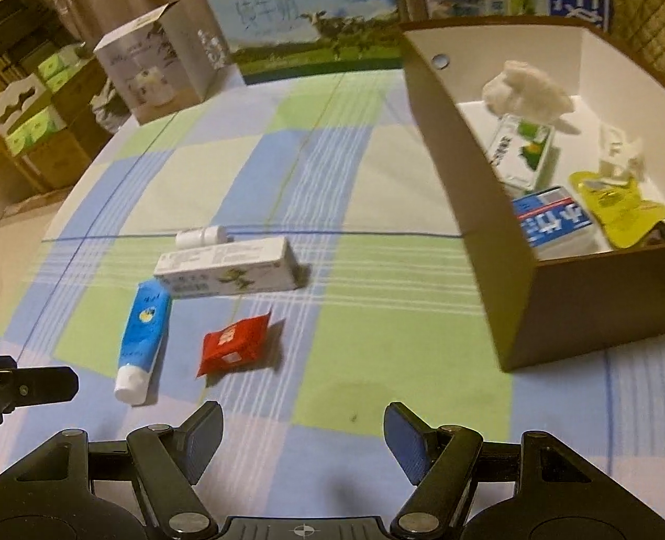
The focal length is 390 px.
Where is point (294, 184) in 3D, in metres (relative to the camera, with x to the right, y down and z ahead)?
(-0.039, -0.090, 0.403)

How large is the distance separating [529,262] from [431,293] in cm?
13.4

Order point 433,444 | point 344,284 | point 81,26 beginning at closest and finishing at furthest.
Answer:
point 433,444
point 344,284
point 81,26

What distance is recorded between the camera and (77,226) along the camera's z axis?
47.8 cm

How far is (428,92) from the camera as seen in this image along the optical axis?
302 millimetres

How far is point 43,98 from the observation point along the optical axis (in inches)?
42.42

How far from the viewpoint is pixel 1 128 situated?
99.1 cm

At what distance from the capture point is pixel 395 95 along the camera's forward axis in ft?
1.56

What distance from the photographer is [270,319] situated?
306 mm

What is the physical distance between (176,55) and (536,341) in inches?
24.10

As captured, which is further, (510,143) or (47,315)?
(47,315)

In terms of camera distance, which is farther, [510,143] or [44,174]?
[44,174]

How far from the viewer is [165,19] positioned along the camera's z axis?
479 millimetres

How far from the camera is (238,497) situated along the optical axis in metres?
0.22

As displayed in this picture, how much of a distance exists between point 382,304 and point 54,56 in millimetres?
1536

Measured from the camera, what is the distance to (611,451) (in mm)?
183

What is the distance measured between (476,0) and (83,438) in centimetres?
61.9

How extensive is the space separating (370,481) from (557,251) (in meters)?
0.21

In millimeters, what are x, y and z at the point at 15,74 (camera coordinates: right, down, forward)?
(-1340, -925, 1136)

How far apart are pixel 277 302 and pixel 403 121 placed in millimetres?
268

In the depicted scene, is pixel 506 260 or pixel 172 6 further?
pixel 172 6

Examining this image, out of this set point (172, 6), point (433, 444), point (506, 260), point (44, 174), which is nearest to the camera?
point (433, 444)

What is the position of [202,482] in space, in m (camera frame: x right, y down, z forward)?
(-0.088, 0.146, 0.231)
